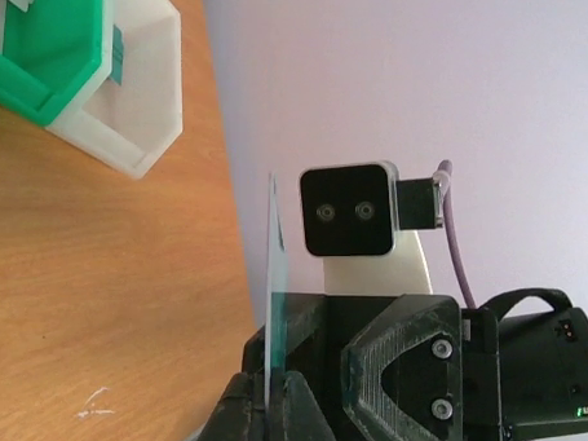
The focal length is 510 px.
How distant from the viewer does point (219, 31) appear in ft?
2.758

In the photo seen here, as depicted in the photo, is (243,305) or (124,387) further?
(243,305)

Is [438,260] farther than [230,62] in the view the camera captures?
No

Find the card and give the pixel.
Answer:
(270, 265)

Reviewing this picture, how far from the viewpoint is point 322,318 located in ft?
0.710

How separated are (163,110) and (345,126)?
355mm

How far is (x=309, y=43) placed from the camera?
79.8cm

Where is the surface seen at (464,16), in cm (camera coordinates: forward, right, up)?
(73.7, 24.3, 29.3)

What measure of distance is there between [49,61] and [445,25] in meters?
0.568

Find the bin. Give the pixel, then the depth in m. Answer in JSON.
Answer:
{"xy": [145, 96], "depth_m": 0.499}

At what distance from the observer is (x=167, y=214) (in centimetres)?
58.3

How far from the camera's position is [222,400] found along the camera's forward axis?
0.259 feet

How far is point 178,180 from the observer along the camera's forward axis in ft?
2.042

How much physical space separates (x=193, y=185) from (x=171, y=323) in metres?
0.194

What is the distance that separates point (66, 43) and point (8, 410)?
27.4cm

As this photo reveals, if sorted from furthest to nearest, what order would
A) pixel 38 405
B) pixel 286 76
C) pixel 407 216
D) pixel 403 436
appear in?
pixel 286 76
pixel 38 405
pixel 407 216
pixel 403 436

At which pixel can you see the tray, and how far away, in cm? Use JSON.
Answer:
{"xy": [49, 58], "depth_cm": 38.2}

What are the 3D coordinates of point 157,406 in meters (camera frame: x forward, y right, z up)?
(0.496, -0.137, -0.186)

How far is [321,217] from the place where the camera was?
0.775 feet

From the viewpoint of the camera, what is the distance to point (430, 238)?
730 mm
